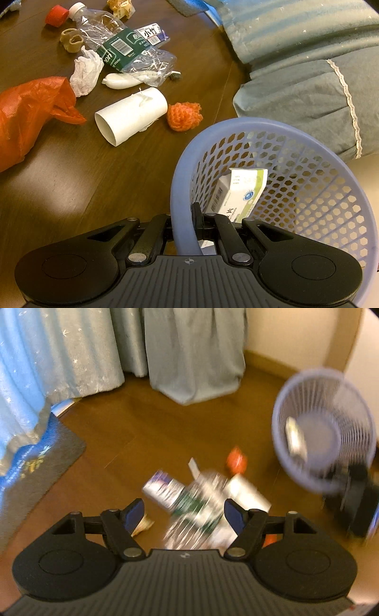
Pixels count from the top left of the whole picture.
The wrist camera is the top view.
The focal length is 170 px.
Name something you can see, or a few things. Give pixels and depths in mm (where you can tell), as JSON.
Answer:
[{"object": "basket", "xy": [308, 152]}, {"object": "crushed bottle", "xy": [118, 45], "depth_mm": 186}]

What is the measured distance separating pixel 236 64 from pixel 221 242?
63.8 cm

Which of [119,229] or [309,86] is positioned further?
[309,86]

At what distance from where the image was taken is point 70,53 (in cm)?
16.4

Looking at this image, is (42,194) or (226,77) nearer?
(42,194)

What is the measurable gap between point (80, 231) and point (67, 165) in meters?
0.073

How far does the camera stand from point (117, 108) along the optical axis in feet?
0.593

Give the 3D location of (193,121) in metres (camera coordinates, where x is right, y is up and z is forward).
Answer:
(0.006, 0.056, 0.260)

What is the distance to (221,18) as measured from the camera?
0.560 meters

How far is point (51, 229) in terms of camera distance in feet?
0.414

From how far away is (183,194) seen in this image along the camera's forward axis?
0.091 m

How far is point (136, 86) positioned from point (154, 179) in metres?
0.139

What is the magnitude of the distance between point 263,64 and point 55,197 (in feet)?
2.337

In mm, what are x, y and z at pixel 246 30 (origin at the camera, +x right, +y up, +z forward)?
(217, 486, 504)

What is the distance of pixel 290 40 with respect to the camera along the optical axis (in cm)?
43.1

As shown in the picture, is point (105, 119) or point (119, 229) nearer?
point (119, 229)

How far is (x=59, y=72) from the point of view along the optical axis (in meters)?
0.155

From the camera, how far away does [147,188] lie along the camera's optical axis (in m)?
0.221
